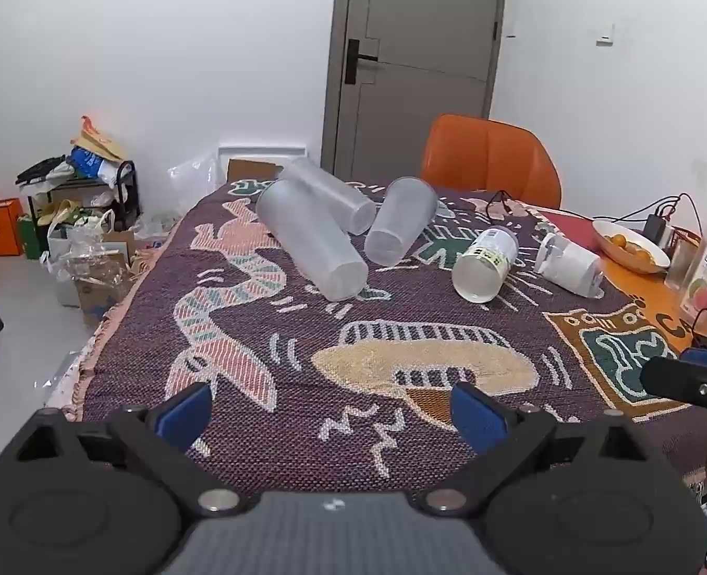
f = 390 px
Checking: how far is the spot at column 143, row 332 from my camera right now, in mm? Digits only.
337

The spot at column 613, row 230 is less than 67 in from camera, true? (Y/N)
Y

